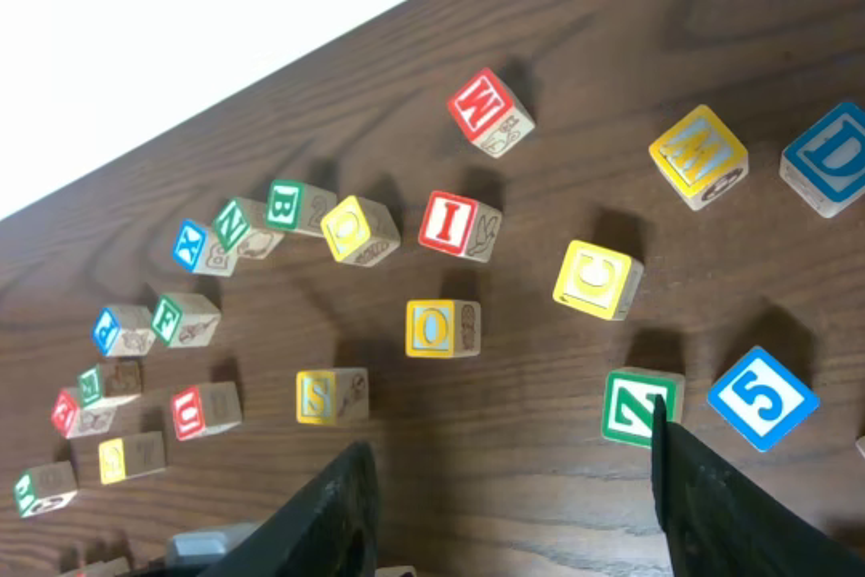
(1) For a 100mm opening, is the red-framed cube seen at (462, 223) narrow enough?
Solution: Yes.
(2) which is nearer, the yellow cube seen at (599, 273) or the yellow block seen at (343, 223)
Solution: The yellow cube.
